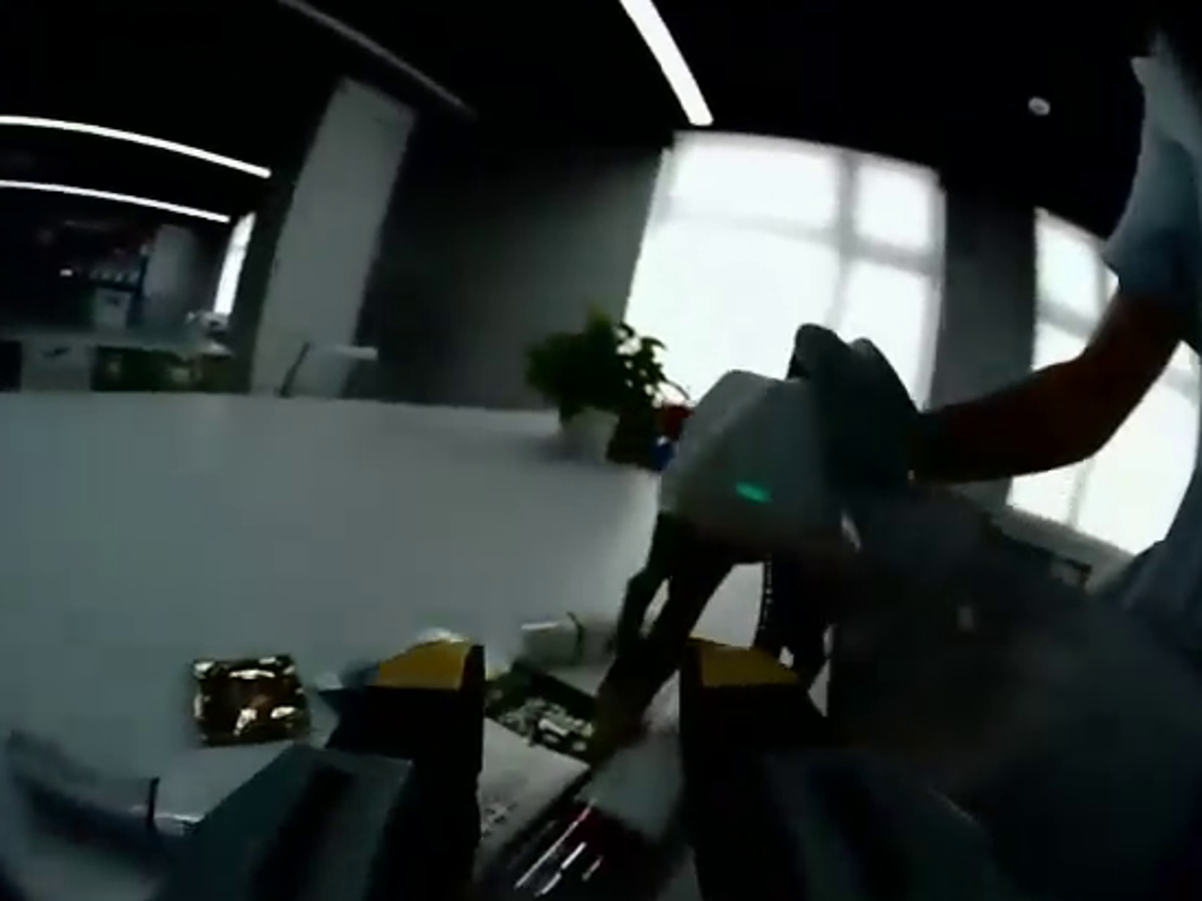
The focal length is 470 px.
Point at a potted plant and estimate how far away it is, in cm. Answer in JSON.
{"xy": [601, 379], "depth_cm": 107.3}
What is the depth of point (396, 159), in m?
2.374
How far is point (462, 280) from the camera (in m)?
2.826
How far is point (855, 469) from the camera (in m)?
0.113
